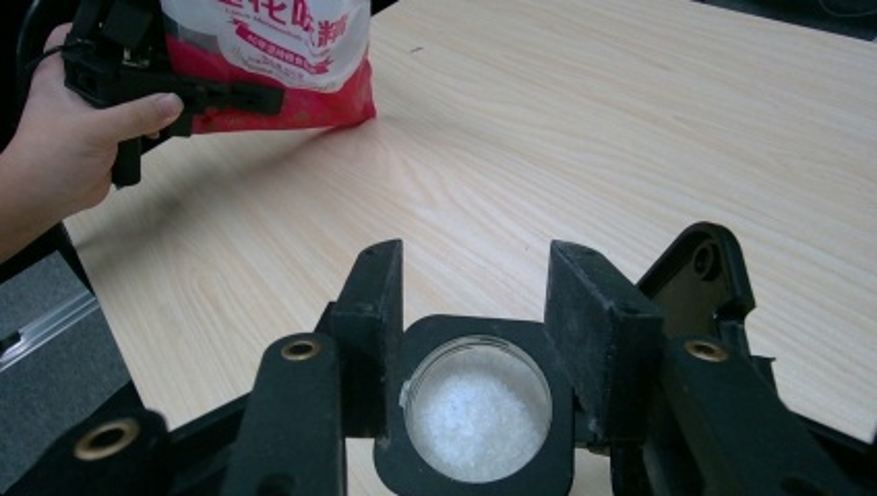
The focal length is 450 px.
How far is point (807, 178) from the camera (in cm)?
30.8
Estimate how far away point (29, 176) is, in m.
0.294
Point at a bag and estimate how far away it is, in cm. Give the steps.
Position in the image: (282, 44)
Opposite edges: (173, 67), (367, 57)
Apparent size = √((367 − 173)² + (67 − 57)²) = 194 px
True size ≈ 13.9 cm
Depth = focal length × true size ÷ apparent size = 450 × 13.9 ÷ 194 = 32.2 cm
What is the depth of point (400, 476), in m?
0.163
